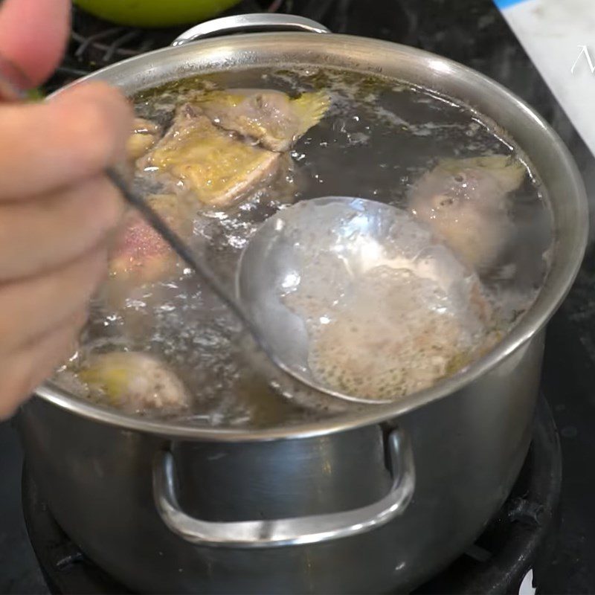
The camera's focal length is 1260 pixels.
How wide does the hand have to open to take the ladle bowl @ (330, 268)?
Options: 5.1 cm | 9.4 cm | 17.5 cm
9.4 cm
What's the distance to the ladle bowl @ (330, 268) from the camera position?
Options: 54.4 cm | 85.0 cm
54.4 cm
